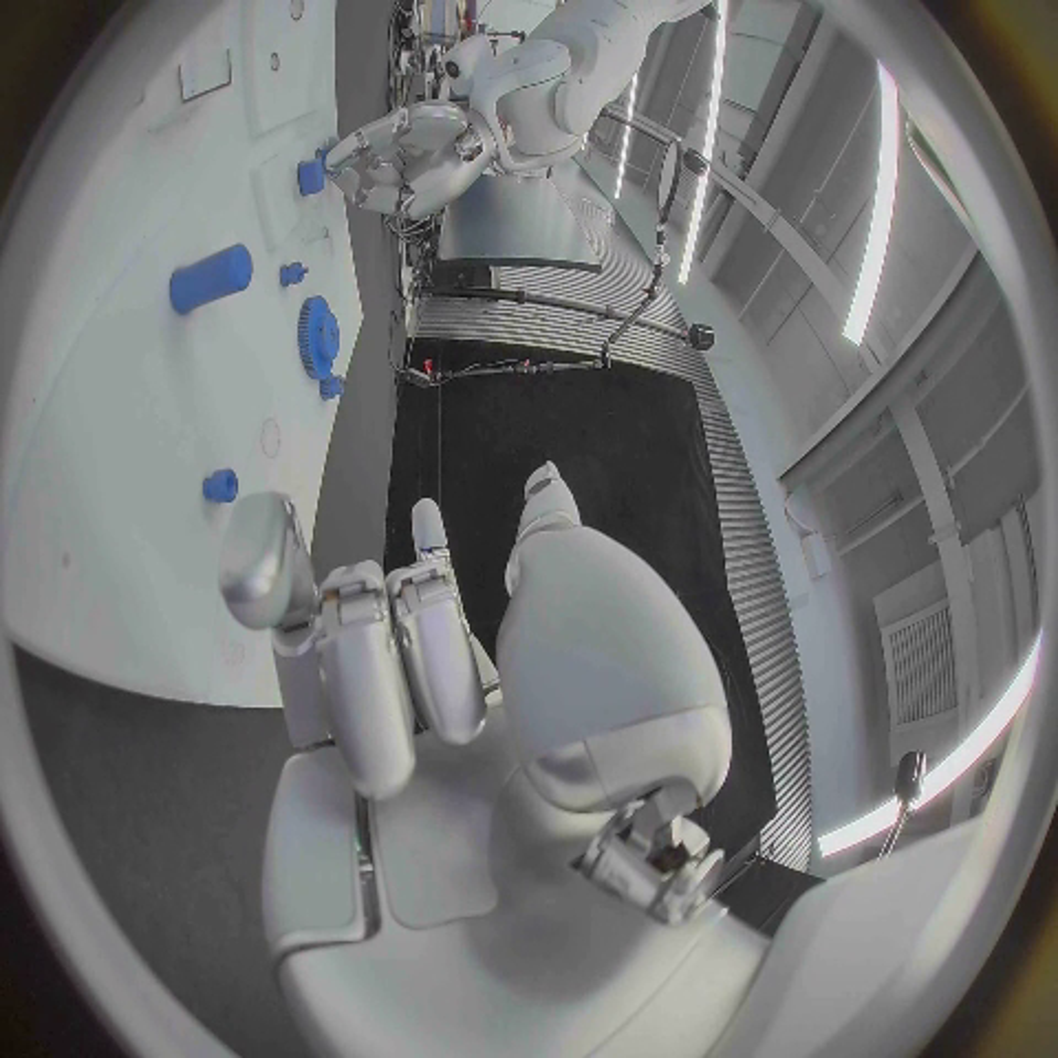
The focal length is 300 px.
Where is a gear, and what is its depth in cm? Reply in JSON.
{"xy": [316, 336], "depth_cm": 20.3}
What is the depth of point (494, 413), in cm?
104.3
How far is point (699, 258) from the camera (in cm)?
242.3
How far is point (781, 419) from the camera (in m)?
1.734
